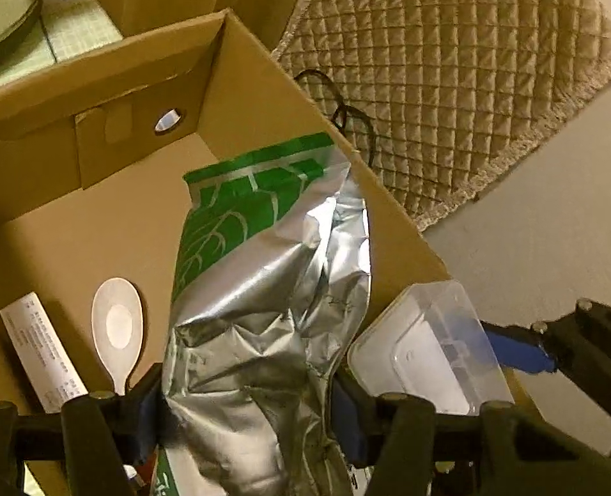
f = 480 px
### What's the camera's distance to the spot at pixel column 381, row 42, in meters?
About 0.606 meters

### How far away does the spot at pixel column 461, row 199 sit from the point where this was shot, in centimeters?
About 65.0 centimeters

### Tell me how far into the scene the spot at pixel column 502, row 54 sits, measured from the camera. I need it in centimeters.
About 50.9 centimeters

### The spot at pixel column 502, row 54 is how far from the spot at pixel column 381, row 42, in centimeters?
About 17.2 centimeters

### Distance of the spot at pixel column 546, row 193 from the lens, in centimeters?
About 65.4 centimeters

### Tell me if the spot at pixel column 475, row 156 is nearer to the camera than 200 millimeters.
No

